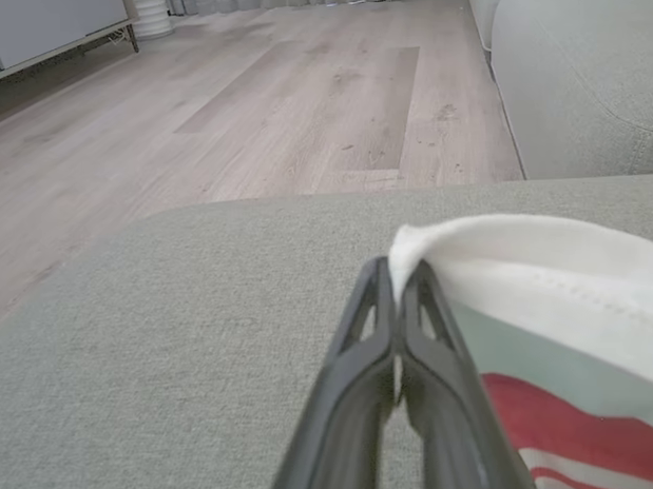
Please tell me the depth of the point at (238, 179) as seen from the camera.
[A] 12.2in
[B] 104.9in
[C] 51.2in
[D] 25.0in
C
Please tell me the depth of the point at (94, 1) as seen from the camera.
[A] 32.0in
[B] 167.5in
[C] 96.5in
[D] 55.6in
C
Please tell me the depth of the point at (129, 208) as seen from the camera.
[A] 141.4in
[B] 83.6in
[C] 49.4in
C
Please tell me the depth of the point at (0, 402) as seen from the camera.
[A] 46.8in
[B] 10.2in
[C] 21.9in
B
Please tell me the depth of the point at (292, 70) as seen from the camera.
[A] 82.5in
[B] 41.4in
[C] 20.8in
A
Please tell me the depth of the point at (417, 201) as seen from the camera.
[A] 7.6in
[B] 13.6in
B
